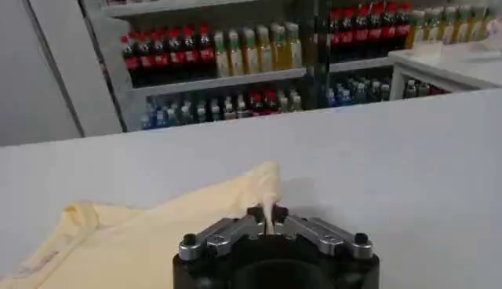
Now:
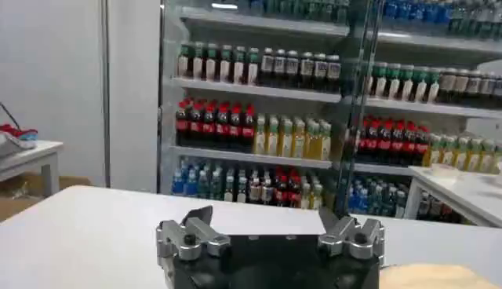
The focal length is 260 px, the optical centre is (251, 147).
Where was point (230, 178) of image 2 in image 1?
[202, 110]
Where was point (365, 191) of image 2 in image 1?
[347, 92]
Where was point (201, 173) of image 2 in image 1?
[169, 111]
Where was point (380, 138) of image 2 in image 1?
[356, 28]
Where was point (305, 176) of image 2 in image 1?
[282, 90]
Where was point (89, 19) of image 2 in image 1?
out of view
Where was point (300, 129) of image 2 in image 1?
[263, 38]
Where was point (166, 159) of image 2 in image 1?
[130, 106]
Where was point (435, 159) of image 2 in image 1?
[419, 39]
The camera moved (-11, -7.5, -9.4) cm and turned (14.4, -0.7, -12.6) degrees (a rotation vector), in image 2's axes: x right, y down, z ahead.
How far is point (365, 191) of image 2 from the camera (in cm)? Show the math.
Match in image 1: (347, 92)
Lens distortion: small
With the camera's turn undone = (347, 92) rotated by (-14.4, 0.7, 12.6) degrees = (352, 180)
Parallax in x = 352 - 365 = -13 px
Pixels from centre = 352 - 251 = 101 px
Depth = (focal length * move right - pixels from centre * move ahead) / parallax = (260 * (-11) - 101 * (-9.4)) / (-13) = (-2860 - (-949.4)) / (-13) = -1910.6 / (-13) = 147.0 cm
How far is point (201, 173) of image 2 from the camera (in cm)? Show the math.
Match in image 1: (169, 111)
Lens distortion: small
With the camera's turn undone = (169, 111) rotated by (-14.4, 0.7, 12.6) degrees = (176, 160)
Parallax in x = 176 - 201 = -25 px
Pixels from centre = 176 - 251 = -75 px
Depth = (focal length * move right - pixels from centre * move ahead) / parallax = (260 * (-11) - (-75) * (-9.4)) / (-25) = (-2860 - 705) / (-25) = -3565 / (-25) = 142.6 cm
